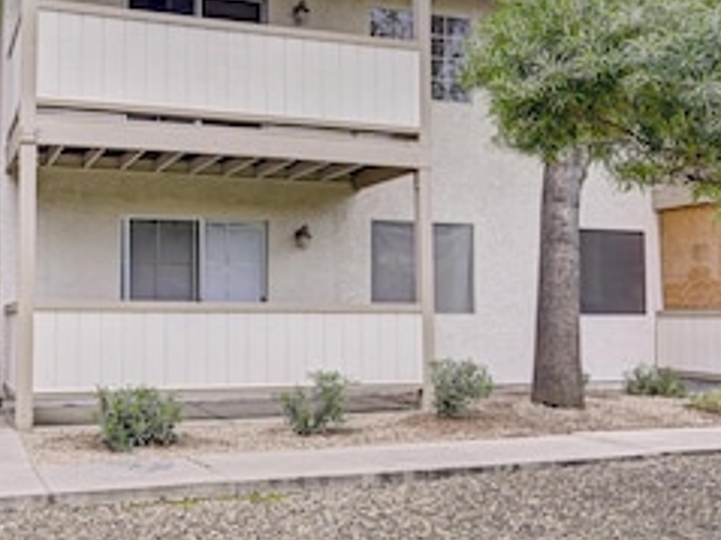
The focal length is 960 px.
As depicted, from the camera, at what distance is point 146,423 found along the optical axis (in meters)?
8.67

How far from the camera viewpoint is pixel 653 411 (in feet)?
39.3

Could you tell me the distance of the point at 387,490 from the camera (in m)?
7.27

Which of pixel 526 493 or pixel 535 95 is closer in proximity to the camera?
pixel 535 95

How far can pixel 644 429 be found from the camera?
10.4 m

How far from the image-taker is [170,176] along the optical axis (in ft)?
39.6

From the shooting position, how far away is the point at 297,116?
35.5 feet

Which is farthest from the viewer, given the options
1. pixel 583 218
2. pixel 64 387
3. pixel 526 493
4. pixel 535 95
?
pixel 583 218

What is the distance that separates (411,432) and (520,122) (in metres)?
4.41

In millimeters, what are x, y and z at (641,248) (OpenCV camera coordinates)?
(4347, -332, 15719)

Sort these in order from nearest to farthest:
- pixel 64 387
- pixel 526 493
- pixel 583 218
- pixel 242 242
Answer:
pixel 526 493
pixel 64 387
pixel 242 242
pixel 583 218

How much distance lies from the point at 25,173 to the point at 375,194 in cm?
547

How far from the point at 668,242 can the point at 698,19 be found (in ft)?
36.2

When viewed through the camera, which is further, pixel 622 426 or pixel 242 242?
pixel 242 242

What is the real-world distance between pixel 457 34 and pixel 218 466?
9036 millimetres

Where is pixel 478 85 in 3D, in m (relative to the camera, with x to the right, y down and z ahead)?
(0.78, -1.27, 6.73)

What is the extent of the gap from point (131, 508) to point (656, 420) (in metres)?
6.76

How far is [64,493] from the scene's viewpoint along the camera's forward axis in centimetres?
647

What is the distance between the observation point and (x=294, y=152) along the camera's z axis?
10754 mm

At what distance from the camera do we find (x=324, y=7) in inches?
521

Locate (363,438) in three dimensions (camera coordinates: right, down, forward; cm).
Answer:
(0, 164, 938)

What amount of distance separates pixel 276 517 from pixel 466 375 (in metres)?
5.07
